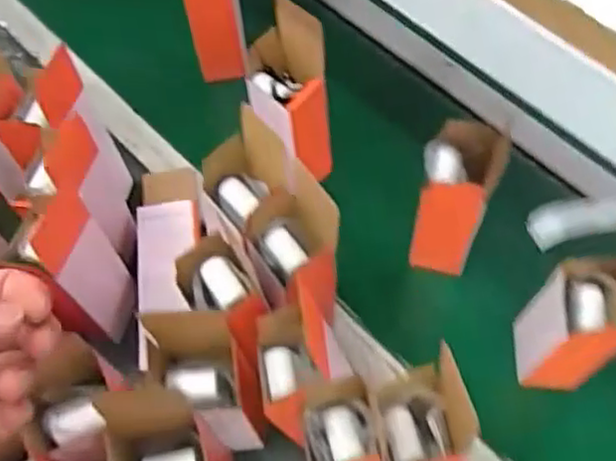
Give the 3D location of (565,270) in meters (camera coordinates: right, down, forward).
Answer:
(0.226, 0.035, 0.589)

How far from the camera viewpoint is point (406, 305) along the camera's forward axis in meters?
1.02

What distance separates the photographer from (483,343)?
102.6 cm

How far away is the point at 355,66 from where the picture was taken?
0.81 m

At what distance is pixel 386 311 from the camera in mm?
1045

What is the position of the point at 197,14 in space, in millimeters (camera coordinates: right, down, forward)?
(-131, -259, 809)

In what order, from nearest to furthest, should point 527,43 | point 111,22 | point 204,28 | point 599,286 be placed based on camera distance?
point 527,43 → point 599,286 → point 204,28 → point 111,22

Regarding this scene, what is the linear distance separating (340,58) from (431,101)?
0.405 ft

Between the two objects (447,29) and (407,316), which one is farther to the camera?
(407,316)

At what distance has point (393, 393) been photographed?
1.753ft

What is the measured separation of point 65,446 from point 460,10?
441mm

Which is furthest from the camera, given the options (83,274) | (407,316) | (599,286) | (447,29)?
(407,316)

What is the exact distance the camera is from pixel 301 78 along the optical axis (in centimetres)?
71.2

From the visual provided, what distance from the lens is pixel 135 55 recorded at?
1350 mm

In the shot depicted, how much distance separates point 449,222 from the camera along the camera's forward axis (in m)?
0.65

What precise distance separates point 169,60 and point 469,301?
2.498 feet

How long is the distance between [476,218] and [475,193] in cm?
3.9

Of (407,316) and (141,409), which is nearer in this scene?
(141,409)

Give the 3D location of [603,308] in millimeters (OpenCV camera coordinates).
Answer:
(249, 65, 568)

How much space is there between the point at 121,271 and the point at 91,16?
0.78 m

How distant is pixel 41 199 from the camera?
2.053 feet

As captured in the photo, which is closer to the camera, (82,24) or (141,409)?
(141,409)

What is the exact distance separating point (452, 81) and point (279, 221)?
1.176ft
